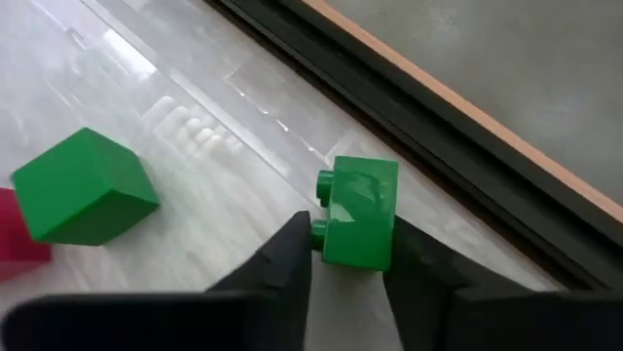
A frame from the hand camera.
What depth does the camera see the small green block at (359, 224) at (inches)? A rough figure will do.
roughly 4 inches
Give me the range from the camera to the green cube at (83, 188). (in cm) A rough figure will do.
roughly 11 centimeters
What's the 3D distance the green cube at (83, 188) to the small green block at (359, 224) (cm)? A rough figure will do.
roughly 10 centimeters
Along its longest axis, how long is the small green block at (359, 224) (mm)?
roughly 33 millimeters
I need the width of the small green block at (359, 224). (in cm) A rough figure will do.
roughly 2 centimeters
